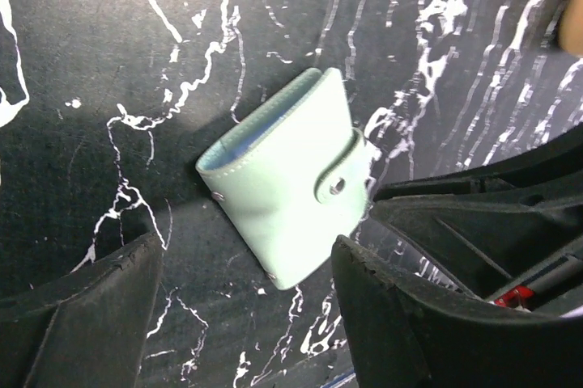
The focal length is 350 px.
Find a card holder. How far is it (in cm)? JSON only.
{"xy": [283, 169], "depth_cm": 15.5}
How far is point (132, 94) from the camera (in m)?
0.12
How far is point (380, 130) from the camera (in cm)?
21.2
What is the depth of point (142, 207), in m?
0.14
